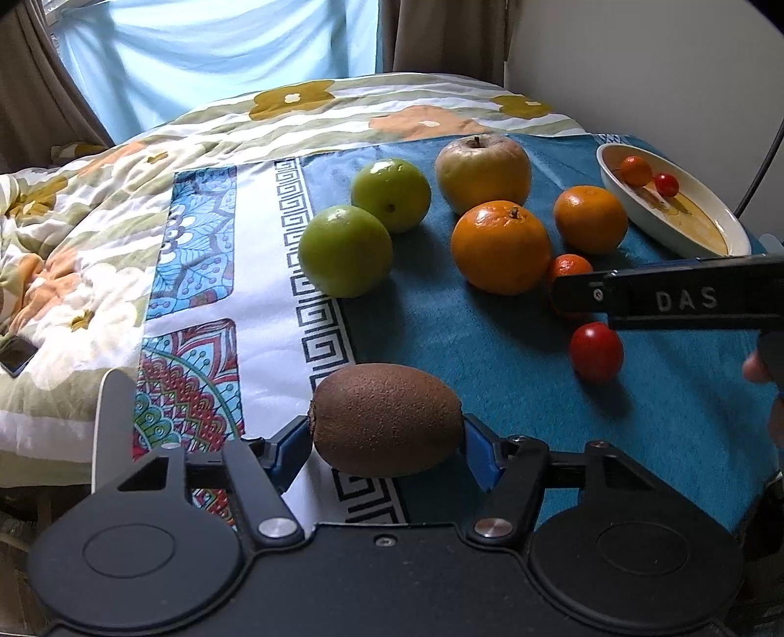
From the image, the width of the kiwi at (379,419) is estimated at 5.9 cm.
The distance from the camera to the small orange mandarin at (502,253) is 19.1 cm.
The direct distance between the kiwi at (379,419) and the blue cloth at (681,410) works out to 19.0 cm.
